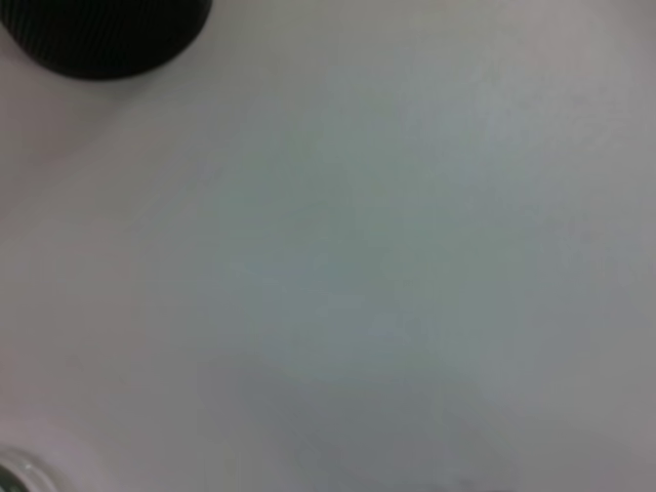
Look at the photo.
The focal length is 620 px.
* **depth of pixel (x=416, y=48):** 233 millimetres
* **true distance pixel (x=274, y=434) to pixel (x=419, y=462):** 46 millimetres
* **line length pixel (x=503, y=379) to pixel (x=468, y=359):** 13 millimetres
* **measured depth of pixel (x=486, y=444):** 199 millimetres
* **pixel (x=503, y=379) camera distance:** 204 millimetres
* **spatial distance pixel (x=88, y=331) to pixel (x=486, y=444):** 132 millimetres
